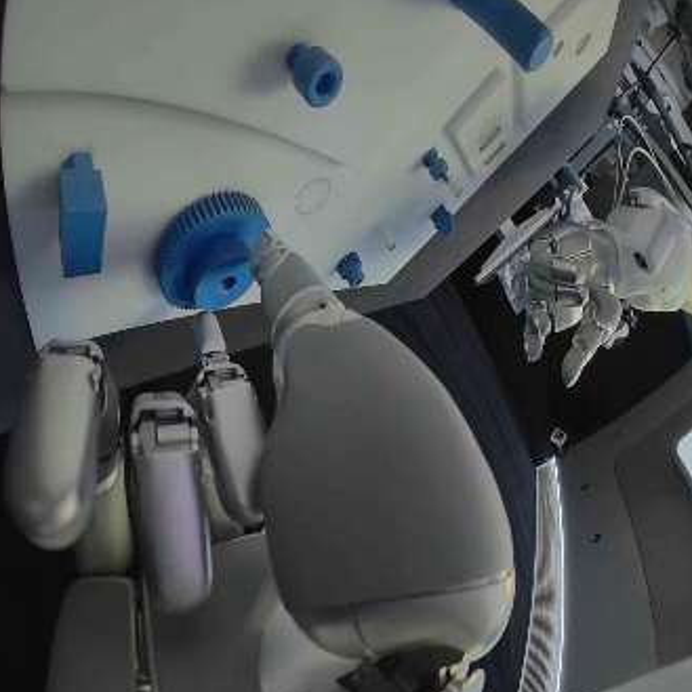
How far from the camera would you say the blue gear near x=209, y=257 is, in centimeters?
About 10.7 centimetres.

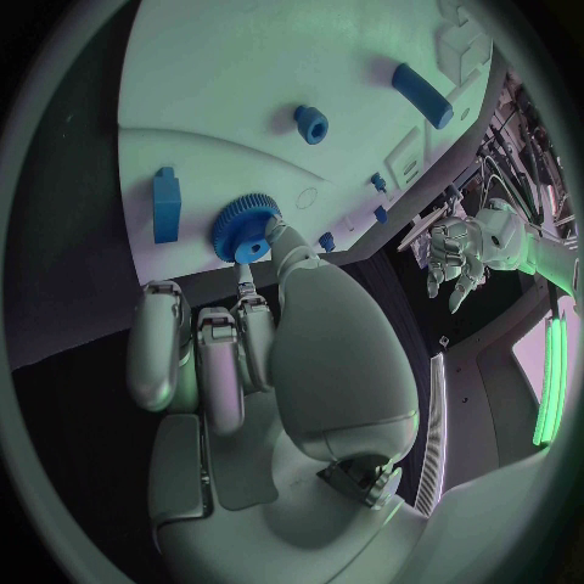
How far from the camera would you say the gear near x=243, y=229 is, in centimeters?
About 11.0 centimetres.

